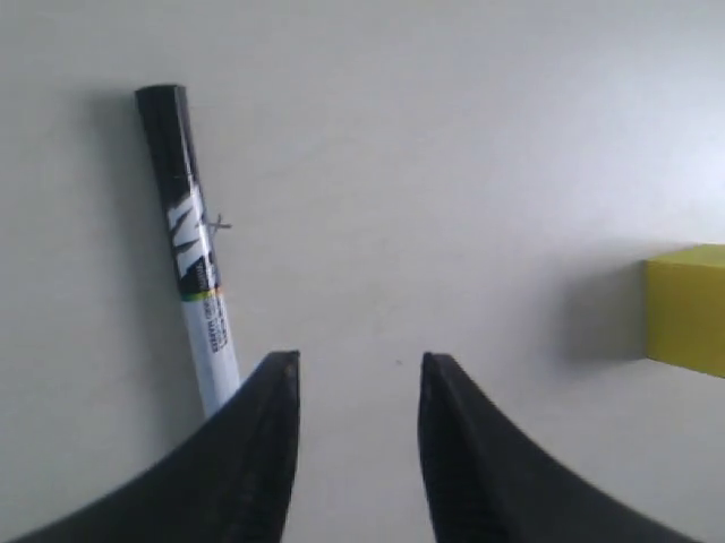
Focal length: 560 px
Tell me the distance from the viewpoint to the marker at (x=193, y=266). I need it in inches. 8.1 inches.
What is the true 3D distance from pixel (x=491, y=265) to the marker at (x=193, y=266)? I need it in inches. 5.8 inches.
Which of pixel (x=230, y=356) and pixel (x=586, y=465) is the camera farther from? Pixel (x=586, y=465).
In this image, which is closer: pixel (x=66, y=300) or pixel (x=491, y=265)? Pixel (x=66, y=300).
